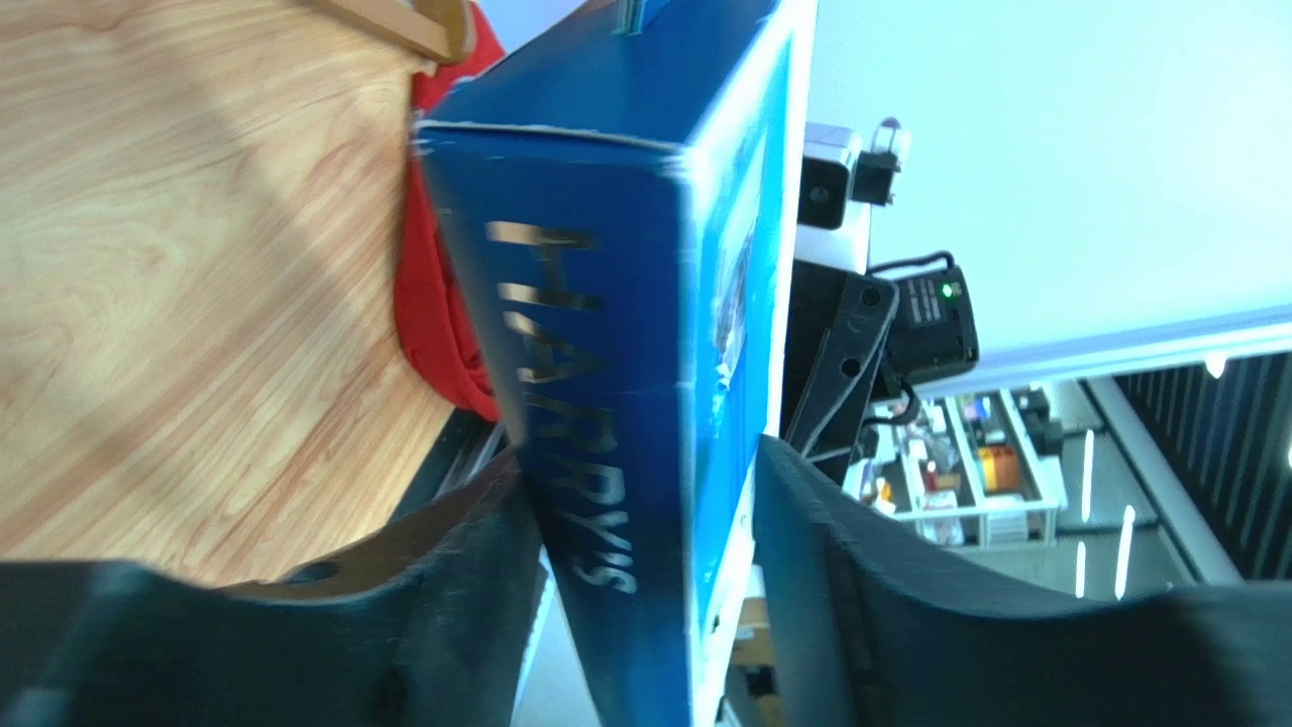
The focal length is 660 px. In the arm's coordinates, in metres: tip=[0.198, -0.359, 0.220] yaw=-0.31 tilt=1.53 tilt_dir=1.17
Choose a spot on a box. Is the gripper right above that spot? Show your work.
Box: pixel (612, 152)
Where the gripper would land: (68, 559)
Gap right in the image ≈ -0.084 m (as if seen from straight overhead; perspective puts the point's pixel right of the landing spot)
Gap up in the image ≈ -0.010 m (as if seen from straight overhead; perspective puts the point's pixel above the landing spot)
Image right, in the arm's axes = (cos(yaw), sin(yaw)) = (cos(-0.31), sin(-0.31)) = (0.952, -0.305)
Image up, in the arm's axes = (-sin(yaw), cos(yaw)) = (0.305, 0.952)
Move = gap right × image right + gap up × image up = -0.084 × (0.952, -0.305) + (-0.010) × (0.305, 0.952) = (-0.083, 0.016) m
New position = tip + move = (0.198, -0.359) + (-0.083, 0.016) = (0.115, -0.343) m
Distance to move = √((-0.083)² + 0.016²) = 0.085 m
Lined up (within 0.02 m)? 0.085 ≥ 0.02, so no
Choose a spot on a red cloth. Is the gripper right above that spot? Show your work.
Red cloth: pixel (432, 321)
Where the gripper would land: (68, 559)
Gap right in the image ≈ 0.105 m
Gap up in the image ≈ 0.173 m
Image right, in the arm's axes = (cos(yaw), sin(yaw)) = (cos(-0.31), sin(-0.31)) = (0.952, -0.305)
Image up, in the arm's axes = (-sin(yaw), cos(yaw)) = (0.305, 0.952)
Move = gap right × image right + gap up × image up = 0.105 × (0.952, -0.305) + 0.173 × (0.305, 0.952) = (0.153, 0.133) m
New position = tip + move = (0.198, -0.359) + (0.153, 0.133) = (0.351, -0.226) m
Distance to move = √(0.153² + 0.133²) = 0.203 m
Lined up (within 0.02 m)? 0.203 ≥ 0.02, so no
